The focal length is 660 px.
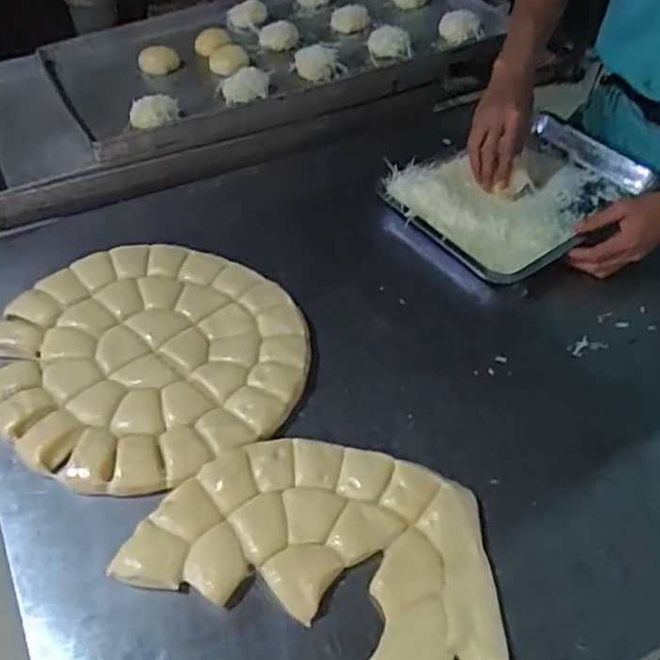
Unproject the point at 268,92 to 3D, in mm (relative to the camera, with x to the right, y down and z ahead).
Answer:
(-90, -346, 959)

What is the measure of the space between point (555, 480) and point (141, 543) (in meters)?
0.387

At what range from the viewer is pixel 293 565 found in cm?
55.7

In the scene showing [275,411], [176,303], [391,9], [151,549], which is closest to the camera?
[151,549]

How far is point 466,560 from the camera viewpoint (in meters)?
0.562

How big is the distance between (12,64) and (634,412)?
1.031 metres

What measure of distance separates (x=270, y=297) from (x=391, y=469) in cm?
25.8

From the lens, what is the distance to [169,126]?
0.845m

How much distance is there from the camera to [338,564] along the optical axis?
562 millimetres

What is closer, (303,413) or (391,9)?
(303,413)

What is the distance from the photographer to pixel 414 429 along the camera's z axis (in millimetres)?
666

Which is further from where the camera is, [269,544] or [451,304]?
[451,304]

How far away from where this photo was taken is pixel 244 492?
59.3 cm

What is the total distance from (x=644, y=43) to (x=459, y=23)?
31.0 cm

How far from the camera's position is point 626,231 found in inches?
30.23

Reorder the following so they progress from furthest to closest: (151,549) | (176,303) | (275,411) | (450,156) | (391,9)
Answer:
(391,9) > (450,156) > (176,303) > (275,411) > (151,549)

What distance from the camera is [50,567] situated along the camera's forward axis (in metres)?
0.562

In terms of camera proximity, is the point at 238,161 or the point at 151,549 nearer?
the point at 151,549

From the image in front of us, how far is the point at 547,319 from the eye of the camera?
29.76 inches

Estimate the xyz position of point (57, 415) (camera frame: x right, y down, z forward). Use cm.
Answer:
(-26.4, 8.3, 63.6)

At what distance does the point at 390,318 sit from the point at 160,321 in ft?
0.861

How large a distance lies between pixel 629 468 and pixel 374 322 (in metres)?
0.307

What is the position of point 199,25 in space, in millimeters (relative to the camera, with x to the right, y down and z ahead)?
(-223, -521, 1129)
